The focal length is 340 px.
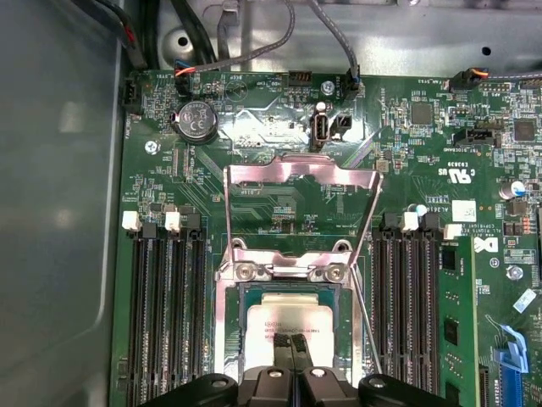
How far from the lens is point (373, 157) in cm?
18.2

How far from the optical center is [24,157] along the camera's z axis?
111 mm

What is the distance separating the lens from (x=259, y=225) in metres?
0.177

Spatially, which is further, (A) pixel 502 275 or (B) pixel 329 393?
(A) pixel 502 275

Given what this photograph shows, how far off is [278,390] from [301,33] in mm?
191

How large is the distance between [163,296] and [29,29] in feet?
0.406

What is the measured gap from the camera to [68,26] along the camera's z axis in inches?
5.27

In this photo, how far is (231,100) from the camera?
0.601ft

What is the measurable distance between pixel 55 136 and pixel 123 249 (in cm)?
6.6

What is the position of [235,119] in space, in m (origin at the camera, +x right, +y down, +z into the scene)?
(-0.020, -0.048, 0.182)

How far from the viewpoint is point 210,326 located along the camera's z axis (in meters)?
0.171

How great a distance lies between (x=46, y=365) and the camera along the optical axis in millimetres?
125

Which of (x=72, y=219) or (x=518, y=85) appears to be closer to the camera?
(x=72, y=219)

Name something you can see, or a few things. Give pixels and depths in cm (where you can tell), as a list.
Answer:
- cover (301,174)
- cpu (292,313): 16.5 cm

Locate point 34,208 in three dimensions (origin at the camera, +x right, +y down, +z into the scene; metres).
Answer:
(-0.084, 0.000, 0.117)

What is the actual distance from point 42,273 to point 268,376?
8.9cm

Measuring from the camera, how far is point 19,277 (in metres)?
0.110
